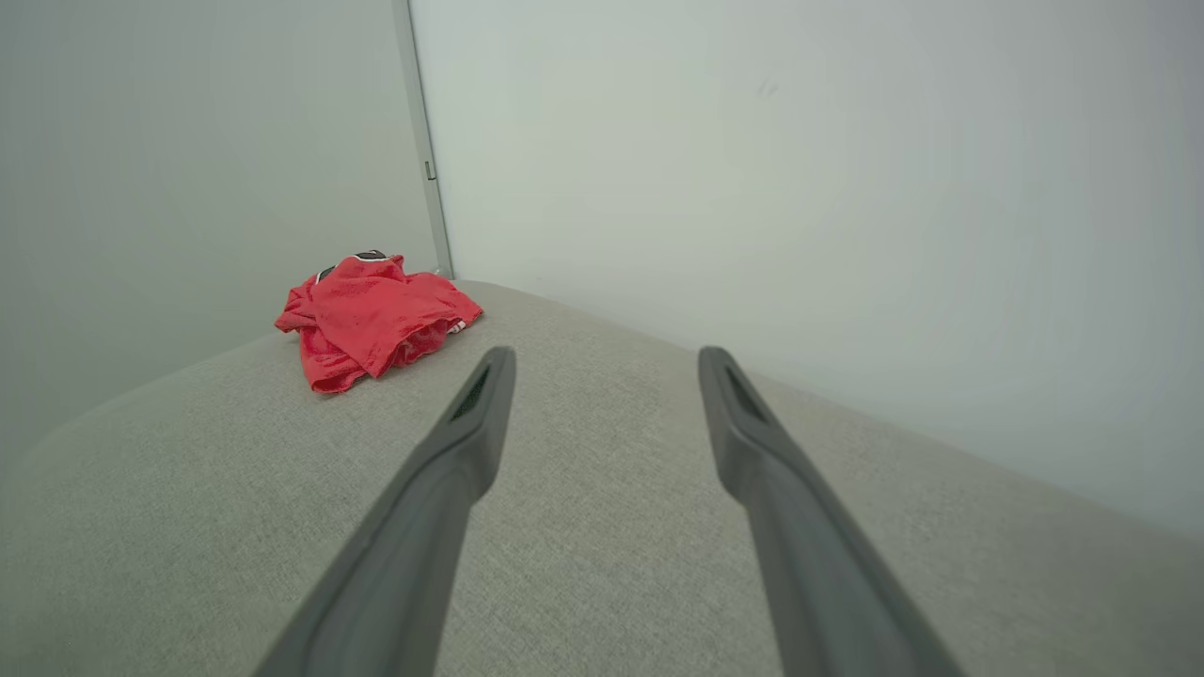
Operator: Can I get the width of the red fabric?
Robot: 6.6 inches.
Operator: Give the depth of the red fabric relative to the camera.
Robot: 16.9 inches.
